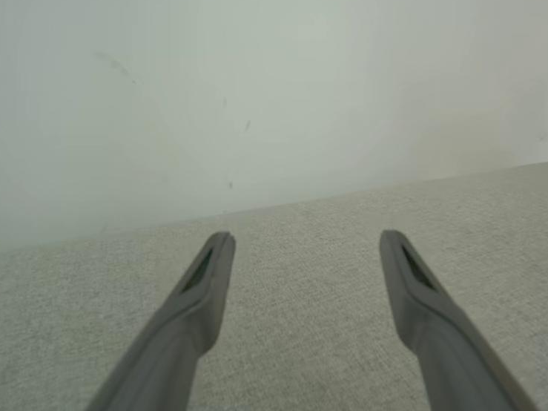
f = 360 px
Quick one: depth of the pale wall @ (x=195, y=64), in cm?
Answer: About 46.2 centimetres.
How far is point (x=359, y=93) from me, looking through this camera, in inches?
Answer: About 22.6 inches.
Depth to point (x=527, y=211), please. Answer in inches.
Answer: About 12.2 inches.
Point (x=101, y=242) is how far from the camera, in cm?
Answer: About 25.1 centimetres.
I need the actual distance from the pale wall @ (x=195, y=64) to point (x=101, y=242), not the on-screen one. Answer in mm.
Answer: About 291 millimetres.
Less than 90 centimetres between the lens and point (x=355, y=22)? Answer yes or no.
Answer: Yes.
